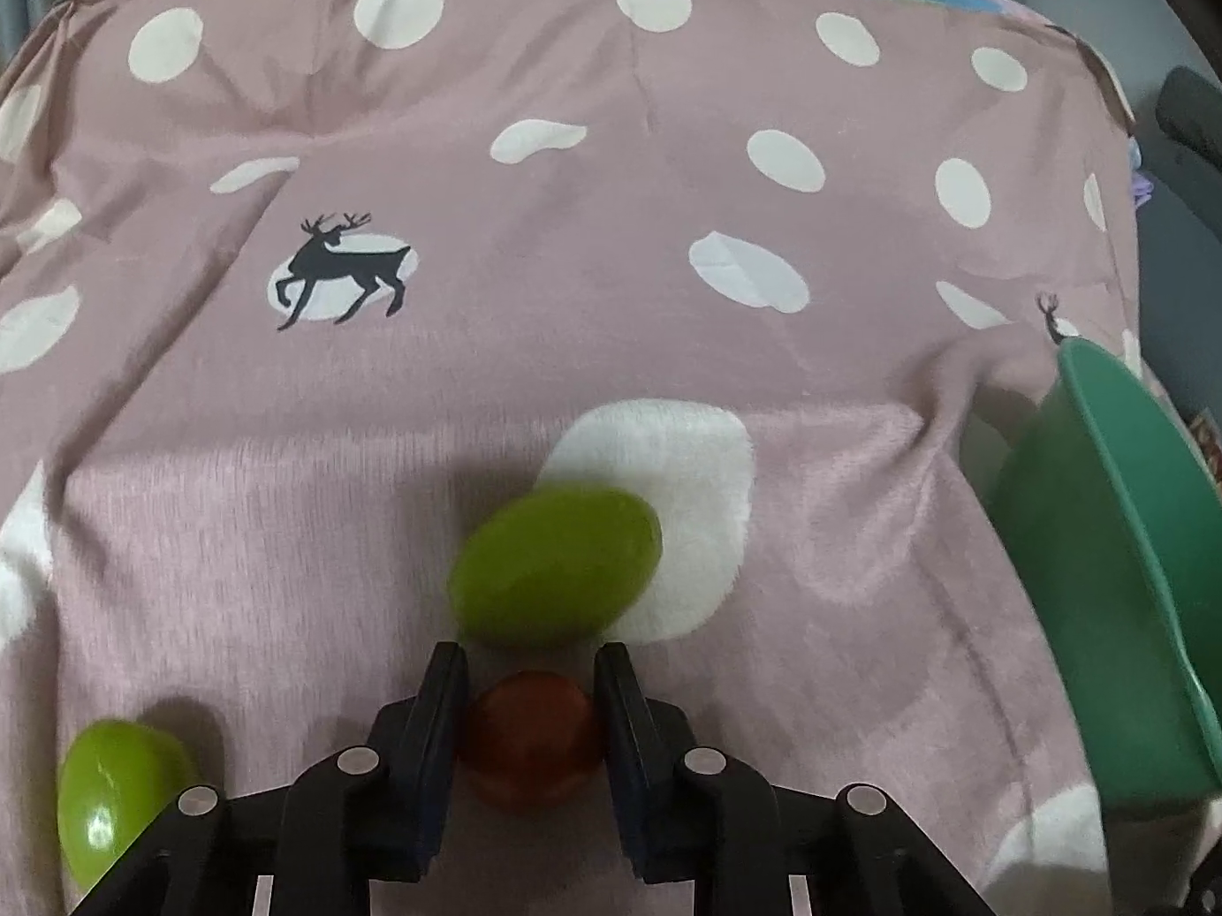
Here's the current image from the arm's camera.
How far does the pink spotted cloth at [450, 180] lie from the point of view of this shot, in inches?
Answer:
approximately 10.9in
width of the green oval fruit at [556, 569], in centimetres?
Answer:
approximately 4.9cm
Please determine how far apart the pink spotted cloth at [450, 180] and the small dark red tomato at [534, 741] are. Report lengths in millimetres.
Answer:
approximately 306mm
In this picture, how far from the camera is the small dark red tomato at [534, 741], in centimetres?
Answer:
approximately 9.6cm
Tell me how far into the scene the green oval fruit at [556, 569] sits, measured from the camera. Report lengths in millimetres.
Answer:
approximately 111mm
